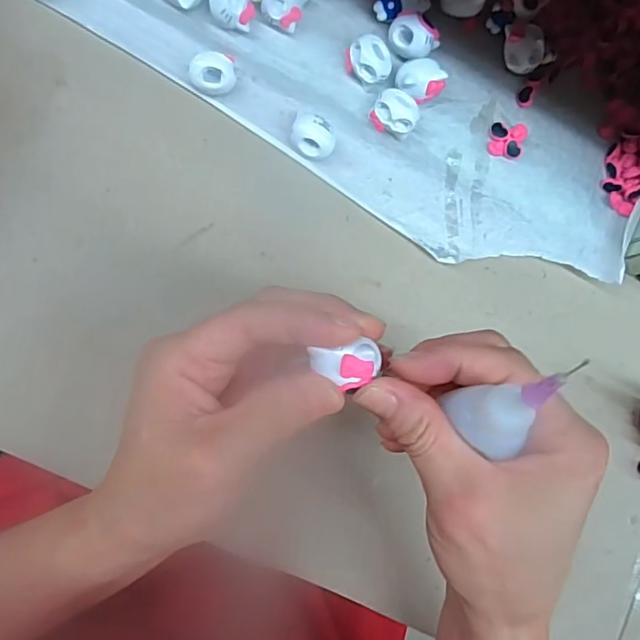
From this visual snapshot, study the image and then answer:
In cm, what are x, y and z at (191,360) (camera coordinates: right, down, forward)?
(-4.7, 1.5, 19.9)

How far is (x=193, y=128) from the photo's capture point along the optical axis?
0.996 feet

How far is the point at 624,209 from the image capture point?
0.327 metres

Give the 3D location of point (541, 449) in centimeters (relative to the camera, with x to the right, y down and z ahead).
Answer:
(7.9, 4.6, 19.2)

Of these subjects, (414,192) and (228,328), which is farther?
(414,192)

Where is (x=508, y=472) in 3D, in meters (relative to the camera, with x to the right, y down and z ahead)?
(0.066, 0.053, 0.189)

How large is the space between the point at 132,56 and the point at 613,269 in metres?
0.303

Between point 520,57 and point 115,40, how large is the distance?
229 millimetres

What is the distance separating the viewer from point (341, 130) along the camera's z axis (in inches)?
12.36

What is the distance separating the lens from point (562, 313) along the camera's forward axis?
1.106ft

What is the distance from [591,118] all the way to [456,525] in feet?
0.886

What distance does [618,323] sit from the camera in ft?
1.120

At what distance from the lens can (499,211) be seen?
0.327 metres

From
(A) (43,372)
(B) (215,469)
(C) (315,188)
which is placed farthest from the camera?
(C) (315,188)

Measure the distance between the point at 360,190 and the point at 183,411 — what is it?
179mm

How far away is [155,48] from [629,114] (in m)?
0.284

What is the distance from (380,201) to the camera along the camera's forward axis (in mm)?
319

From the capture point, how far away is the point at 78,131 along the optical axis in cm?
29.2

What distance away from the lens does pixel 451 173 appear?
320 mm

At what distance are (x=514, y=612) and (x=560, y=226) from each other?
223 mm

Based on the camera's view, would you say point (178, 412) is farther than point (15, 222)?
No

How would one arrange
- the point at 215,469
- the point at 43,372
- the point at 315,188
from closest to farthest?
the point at 215,469
the point at 43,372
the point at 315,188

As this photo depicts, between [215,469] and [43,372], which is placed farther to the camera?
[43,372]
